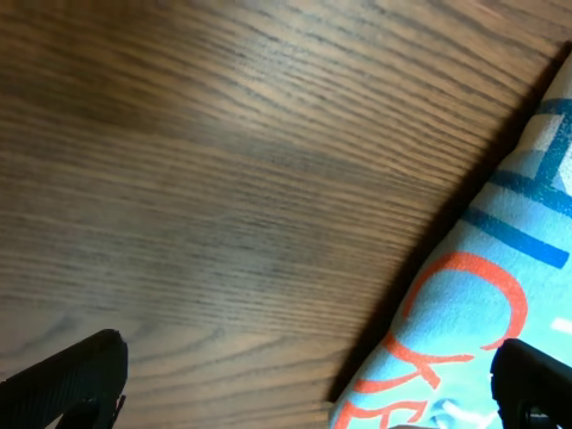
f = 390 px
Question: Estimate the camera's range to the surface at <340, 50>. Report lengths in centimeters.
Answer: 14.2 cm.

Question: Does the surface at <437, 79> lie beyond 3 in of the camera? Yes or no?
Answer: yes

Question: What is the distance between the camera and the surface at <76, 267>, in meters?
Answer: 0.156 m from the camera.

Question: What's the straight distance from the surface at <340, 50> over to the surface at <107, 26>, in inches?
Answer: Estimated: 3.1 in.

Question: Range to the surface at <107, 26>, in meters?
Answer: About 0.127 m.

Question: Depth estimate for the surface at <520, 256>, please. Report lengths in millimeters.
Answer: Depth: 151 mm.

